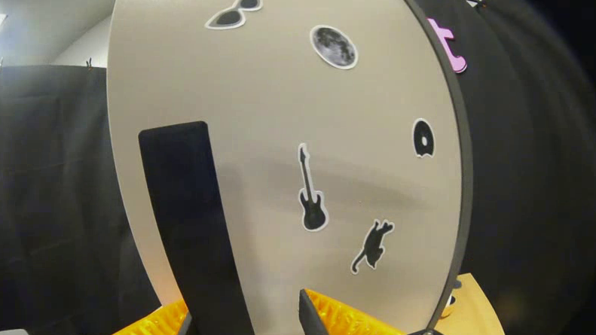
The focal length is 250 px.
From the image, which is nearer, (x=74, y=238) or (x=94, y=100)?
(x=74, y=238)

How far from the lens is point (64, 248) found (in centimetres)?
54.9

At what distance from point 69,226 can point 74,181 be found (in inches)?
8.01

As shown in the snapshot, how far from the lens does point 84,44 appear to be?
110.6cm

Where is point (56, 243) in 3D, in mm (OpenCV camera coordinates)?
(-852, 295, 525)

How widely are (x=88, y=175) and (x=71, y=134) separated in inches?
8.46

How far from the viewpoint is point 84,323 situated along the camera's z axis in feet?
1.59

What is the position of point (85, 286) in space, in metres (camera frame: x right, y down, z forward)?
(-0.791, 0.513, 0.570)

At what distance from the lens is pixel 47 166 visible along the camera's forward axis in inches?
21.96

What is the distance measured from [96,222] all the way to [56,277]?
0.32 meters

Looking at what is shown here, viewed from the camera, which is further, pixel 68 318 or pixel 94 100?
pixel 94 100

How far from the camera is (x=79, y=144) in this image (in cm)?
70.3

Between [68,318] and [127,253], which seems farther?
[127,253]

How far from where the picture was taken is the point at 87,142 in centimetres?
74.1

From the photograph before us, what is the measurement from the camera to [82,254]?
2.004 feet

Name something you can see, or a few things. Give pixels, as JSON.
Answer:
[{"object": "shoe cabinet door", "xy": [282, 107]}, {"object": "long black handle", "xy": [193, 226]}]

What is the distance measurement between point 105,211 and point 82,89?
2.143 ft

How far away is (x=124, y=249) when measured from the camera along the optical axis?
2.605 feet
